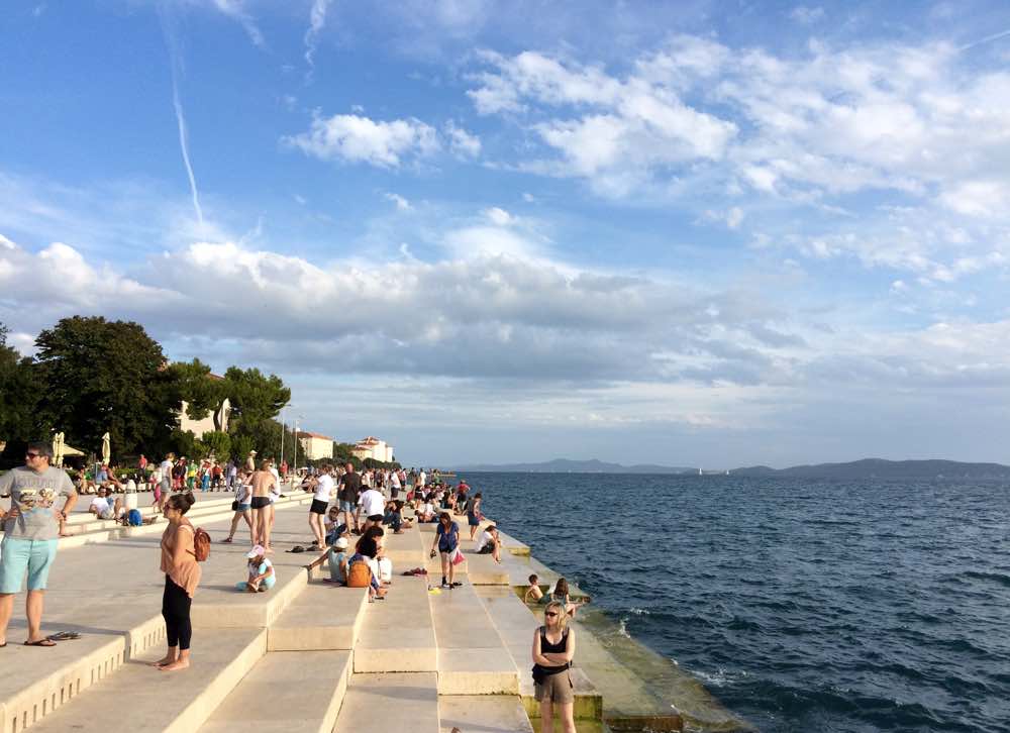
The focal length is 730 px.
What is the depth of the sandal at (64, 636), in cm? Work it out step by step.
Endpoints: (46, 637), (81, 635)
Real size ~ 27.6 cm
Size in pixels = sqrt((81 - 46)**2 + (637 - 635)**2) = 35 px
Distance = focal length * real size / size in pixels = 730 * 27.6 / 35 = 575.7 cm
